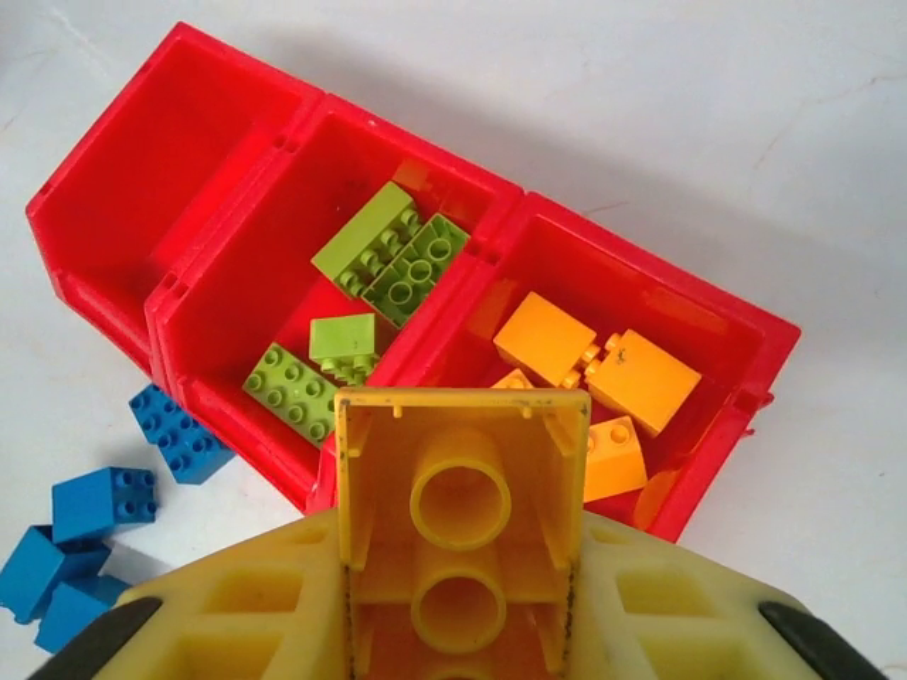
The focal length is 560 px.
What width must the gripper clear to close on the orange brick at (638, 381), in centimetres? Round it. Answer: 4cm
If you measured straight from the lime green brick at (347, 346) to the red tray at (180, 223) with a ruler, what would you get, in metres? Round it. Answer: 0.20m
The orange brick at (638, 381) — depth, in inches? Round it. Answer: 10in
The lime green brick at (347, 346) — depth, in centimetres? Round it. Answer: 25cm
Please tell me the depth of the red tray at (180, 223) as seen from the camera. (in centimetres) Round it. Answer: 38cm
